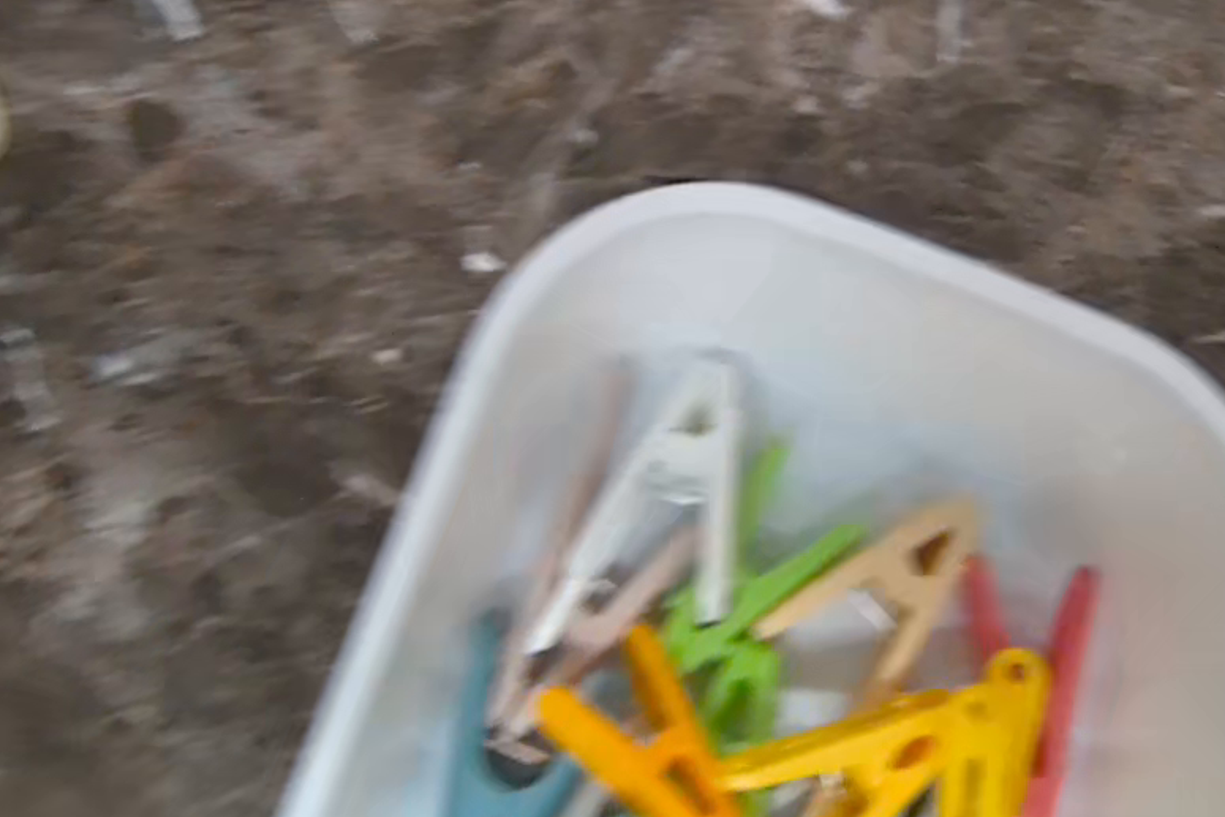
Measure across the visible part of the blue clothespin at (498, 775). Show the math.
True size ≈ 2.6 cm
Edge pixels: (451, 769), (576, 787)
Size in pixels = √((576 − 451)² + (787 − 769)²) = 126 px
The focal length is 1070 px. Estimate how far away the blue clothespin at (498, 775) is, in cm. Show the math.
Depth = focal length × true size ÷ size in pixels = 1070 × 2.6 ÷ 126 = 22.1 cm
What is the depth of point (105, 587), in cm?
23.3
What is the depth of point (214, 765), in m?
0.227
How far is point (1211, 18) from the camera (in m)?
0.315
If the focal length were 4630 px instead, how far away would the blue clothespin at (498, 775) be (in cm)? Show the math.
Depth = focal length × true size ÷ size in pixels = 4630 × 2.6 ÷ 126 = 95.5 cm
